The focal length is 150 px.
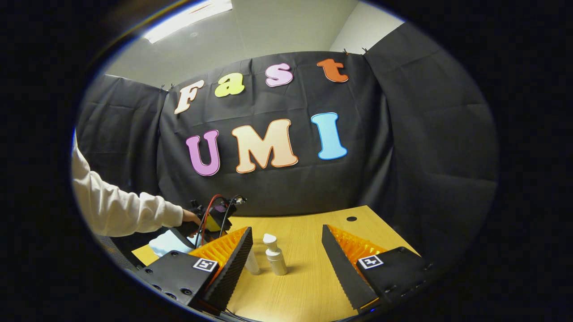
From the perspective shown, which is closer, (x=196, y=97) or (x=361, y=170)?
(x=361, y=170)

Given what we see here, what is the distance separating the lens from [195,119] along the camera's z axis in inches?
34.69

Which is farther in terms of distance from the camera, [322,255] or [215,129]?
[215,129]

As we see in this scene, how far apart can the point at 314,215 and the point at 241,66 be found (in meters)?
1.495

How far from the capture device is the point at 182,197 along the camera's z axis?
0.867 metres

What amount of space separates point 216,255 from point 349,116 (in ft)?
3.085

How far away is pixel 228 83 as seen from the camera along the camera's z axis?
948 mm

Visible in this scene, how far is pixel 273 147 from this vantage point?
81.2 centimetres

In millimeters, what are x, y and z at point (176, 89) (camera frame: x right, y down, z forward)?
(-1187, -918, 1001)

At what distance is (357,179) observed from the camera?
2.517 feet

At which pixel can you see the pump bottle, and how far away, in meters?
(274, 255), 0.310 meters

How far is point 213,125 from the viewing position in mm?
857

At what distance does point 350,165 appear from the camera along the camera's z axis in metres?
0.765

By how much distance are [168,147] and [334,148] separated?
121.5 cm

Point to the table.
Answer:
[309,285]

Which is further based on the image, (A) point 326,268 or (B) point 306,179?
(B) point 306,179

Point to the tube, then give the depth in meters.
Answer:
[252,263], 0.321 meters

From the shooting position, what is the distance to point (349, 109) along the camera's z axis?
2.620 ft

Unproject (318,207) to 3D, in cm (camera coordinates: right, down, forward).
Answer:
(18.3, 28.3, 80.0)

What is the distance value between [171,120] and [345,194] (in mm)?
1498
